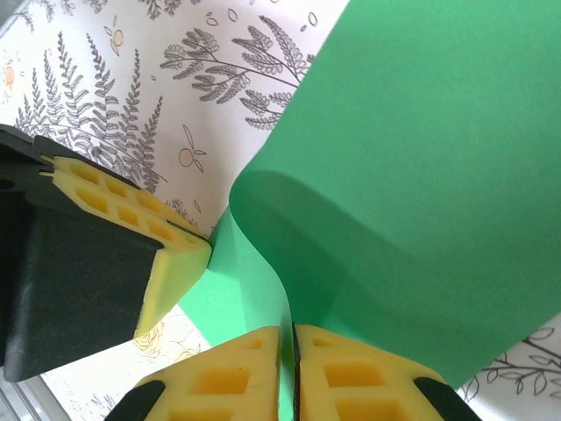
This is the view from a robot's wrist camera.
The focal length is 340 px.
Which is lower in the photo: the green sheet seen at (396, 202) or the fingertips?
the fingertips
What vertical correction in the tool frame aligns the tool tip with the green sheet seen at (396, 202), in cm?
up 3.2
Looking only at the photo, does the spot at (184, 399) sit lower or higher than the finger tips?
lower
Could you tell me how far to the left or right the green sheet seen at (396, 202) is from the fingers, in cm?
right 3.2
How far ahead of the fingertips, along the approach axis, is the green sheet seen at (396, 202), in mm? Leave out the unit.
22
